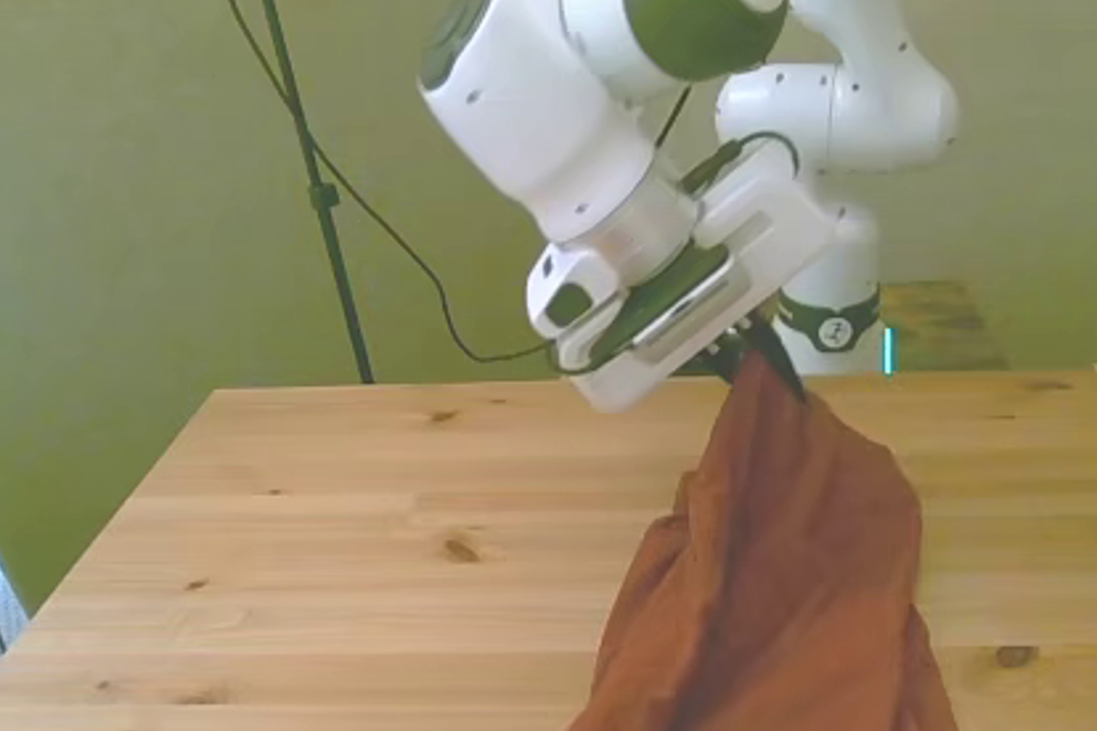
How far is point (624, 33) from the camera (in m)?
0.588
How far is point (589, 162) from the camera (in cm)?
59.9
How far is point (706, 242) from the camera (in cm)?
66.3
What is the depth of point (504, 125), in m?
0.576
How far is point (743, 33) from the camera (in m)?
0.569
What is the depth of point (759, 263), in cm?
67.7
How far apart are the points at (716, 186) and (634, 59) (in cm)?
9.6
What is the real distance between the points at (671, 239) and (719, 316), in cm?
7.7
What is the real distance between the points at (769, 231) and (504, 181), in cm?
17.0
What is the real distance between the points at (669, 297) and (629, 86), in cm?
13.3
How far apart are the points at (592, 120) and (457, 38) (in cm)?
8.3
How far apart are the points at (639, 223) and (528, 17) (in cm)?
12.7
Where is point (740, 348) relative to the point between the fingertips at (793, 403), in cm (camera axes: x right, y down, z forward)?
-4.1, -3.7, -3.6
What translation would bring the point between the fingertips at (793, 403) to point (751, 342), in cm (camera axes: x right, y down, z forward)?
-3.4, -3.9, -4.8
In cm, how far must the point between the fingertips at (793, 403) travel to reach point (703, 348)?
9.2
